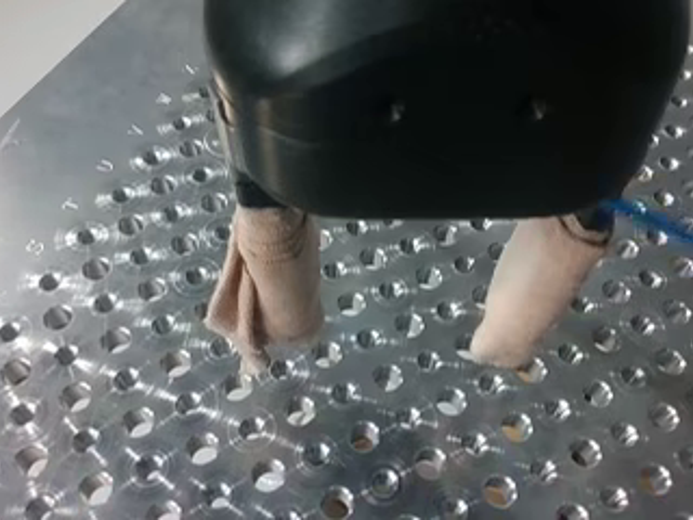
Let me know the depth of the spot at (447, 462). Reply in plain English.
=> 18.3 centimetres, roughly.
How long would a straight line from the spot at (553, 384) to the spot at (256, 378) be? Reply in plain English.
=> Estimated: 9.0 centimetres.
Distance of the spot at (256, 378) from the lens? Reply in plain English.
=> 19.7 centimetres, roughly.
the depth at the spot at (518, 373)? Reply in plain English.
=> It's 20.0 centimetres away.
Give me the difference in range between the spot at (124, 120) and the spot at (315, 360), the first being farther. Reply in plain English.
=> Roughly 5.9 centimetres.
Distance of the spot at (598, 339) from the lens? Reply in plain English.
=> 20.9 centimetres.
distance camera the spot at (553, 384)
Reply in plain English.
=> 19.9 centimetres from the camera.
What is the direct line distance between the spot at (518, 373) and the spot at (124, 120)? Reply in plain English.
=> The distance is about 17.5 centimetres.
